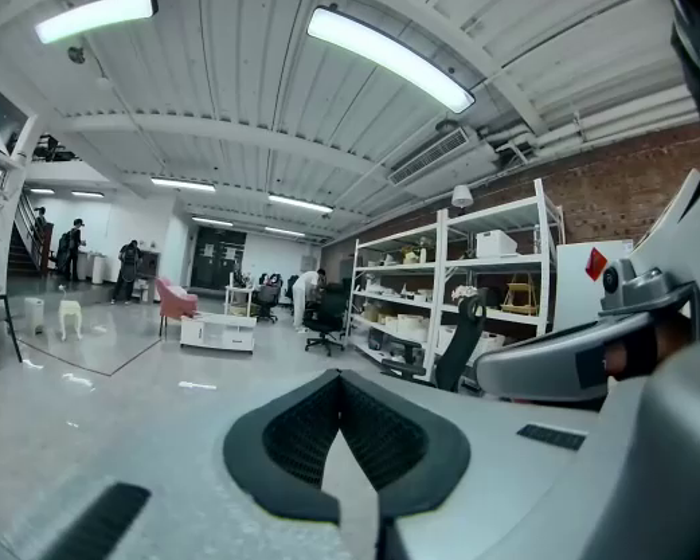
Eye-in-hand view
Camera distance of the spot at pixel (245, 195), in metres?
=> 3.83 m
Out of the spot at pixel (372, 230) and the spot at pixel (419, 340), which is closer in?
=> The spot at pixel (419, 340)
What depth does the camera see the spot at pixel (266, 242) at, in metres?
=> 5.90 m
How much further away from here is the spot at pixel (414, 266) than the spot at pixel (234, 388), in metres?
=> 0.77 m
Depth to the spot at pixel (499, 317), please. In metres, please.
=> 1.38 m
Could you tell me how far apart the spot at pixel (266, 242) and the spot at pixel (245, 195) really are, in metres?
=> 2.19 m
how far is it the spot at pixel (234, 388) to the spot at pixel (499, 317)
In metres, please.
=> 2.31 m
